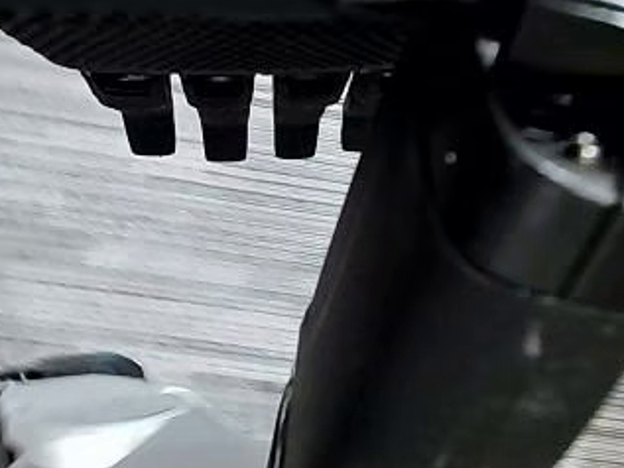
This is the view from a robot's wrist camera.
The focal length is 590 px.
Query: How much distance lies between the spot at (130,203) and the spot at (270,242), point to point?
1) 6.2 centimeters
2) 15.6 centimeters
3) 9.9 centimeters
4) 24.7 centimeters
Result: 2) 15.6 centimeters
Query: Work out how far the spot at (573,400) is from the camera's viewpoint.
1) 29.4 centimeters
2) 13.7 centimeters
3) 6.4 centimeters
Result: 3) 6.4 centimeters
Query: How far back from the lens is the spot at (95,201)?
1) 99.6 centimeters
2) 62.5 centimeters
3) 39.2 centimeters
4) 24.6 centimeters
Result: 2) 62.5 centimeters
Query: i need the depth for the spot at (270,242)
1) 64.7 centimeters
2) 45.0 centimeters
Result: 1) 64.7 centimeters
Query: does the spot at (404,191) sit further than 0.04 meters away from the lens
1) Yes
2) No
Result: 1) Yes
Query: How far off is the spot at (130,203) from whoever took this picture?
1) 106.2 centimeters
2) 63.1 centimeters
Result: 2) 63.1 centimeters
